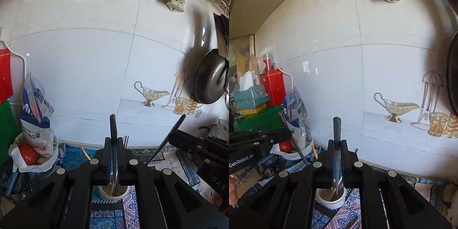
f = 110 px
The image puts the surface at column 327, row 157 at a depth of 87 millimetres.
The image puts the surface at column 248, row 152 at a depth of 73 millimetres.
The image puts the surface at column 271, row 69 at a depth of 458 millimetres.
The image puts the surface at column 392, row 168 at a depth of 367 millimetres.
The image puts the surface at column 365, row 167 at a depth of 73 millimetres.
The image puts the surface at column 328, row 71 at a depth of 345 millimetres.
